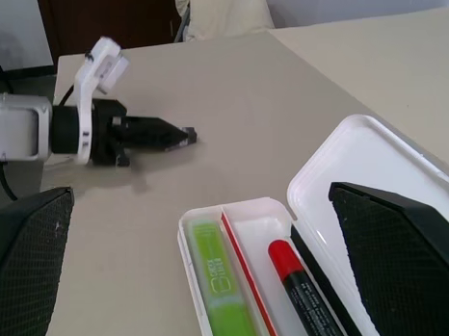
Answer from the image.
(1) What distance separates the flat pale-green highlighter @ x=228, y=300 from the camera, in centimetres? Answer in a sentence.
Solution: The flat pale-green highlighter @ x=228, y=300 lies at roughly 24.7 cm from the camera.
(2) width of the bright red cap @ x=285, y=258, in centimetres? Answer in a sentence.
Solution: The bright red cap @ x=285, y=258 is roughly 1.7 cm across.
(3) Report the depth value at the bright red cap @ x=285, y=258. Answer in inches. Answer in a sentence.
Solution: From the lens, the bright red cap @ x=285, y=258 is about 10.5 in away.
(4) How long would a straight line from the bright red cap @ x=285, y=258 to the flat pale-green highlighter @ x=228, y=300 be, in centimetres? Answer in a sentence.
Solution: The flat pale-green highlighter @ x=228, y=300 lies at a distance from the bright red cap @ x=285, y=258 of about 5.2 cm.
